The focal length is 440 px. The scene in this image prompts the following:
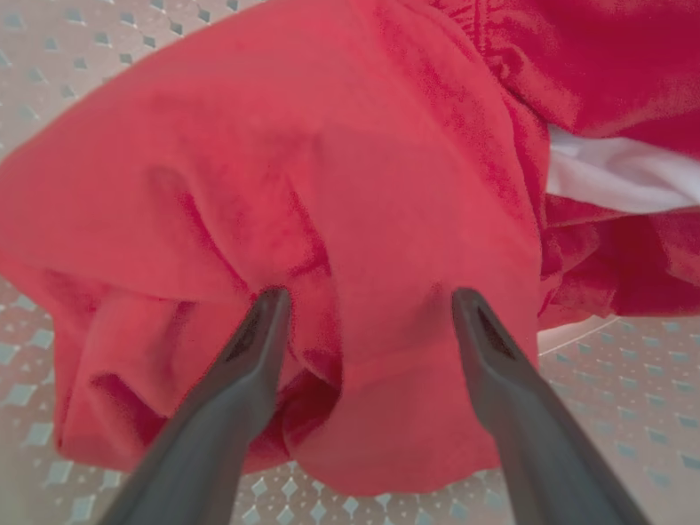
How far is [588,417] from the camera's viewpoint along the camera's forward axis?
16.3cm

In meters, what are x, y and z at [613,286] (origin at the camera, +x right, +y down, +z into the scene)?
(0.115, 0.010, 0.179)

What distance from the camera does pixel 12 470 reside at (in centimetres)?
11.5

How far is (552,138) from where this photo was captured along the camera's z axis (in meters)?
0.148

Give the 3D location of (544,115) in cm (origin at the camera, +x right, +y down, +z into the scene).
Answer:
(6.5, -4.9, 14.0)

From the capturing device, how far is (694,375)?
155 mm

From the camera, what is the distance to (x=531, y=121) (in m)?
0.142

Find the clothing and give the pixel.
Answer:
[351,168]

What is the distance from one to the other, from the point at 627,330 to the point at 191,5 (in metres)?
0.234

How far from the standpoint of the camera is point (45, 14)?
0.136 m

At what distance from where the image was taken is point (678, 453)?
0.131m

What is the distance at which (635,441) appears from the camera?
0.143 metres
